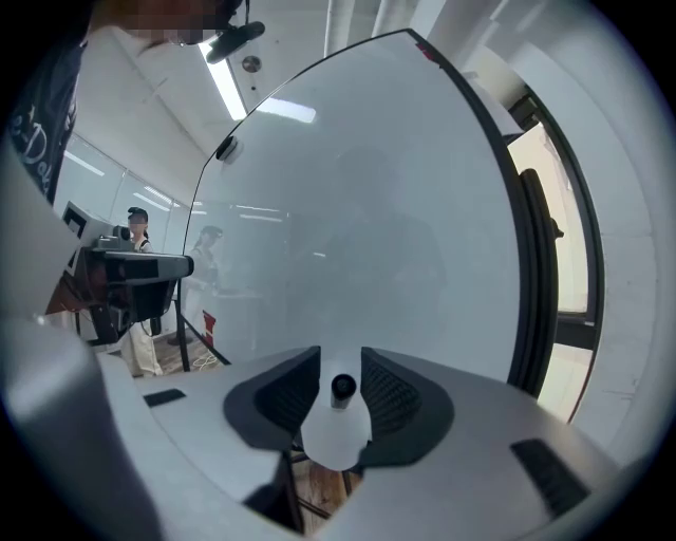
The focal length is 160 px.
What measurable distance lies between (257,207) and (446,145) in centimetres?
32.5

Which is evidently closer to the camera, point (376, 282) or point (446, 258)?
point (446, 258)

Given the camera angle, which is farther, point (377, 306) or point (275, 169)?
point (275, 169)

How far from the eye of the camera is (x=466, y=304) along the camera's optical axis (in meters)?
0.117

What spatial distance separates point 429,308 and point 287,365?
0.125 meters

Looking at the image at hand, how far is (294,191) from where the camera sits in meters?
0.235

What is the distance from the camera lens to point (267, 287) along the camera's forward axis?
247 millimetres

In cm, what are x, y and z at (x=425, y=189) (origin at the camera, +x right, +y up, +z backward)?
(8.7, 8.2, -14.1)

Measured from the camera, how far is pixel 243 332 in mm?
280

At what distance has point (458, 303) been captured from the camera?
0.394 feet

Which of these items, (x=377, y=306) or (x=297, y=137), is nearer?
(x=377, y=306)

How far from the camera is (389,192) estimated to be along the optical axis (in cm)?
16.0

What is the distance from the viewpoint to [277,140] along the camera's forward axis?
0.288 metres

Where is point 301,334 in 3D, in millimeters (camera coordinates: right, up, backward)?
(-51, -88, -203)

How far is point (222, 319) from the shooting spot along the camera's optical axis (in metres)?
0.333

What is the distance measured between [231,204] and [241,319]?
30.0 cm

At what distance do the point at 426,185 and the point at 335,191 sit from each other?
0.361 feet
